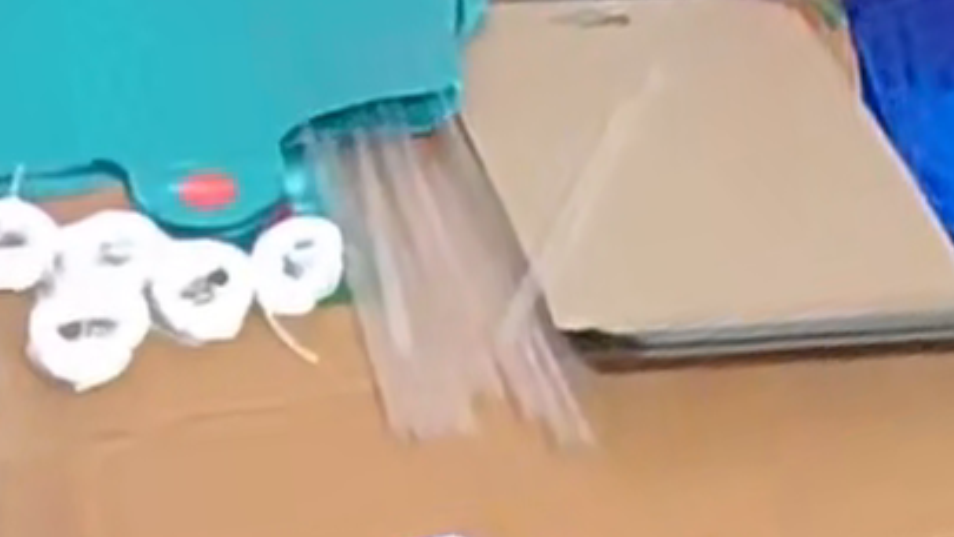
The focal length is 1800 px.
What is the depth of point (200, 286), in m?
0.47
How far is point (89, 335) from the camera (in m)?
0.46
